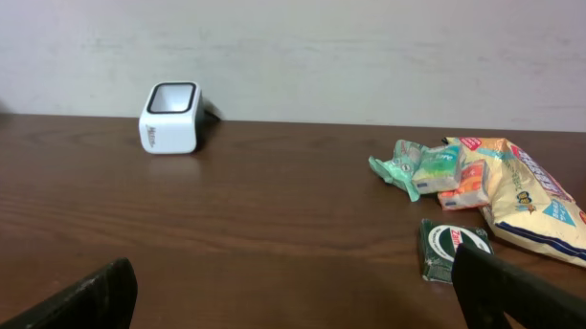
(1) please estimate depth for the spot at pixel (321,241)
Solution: 34.2 cm
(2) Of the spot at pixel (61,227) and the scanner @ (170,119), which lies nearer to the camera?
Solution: the spot at pixel (61,227)
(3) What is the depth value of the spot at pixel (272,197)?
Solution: 40.9 cm
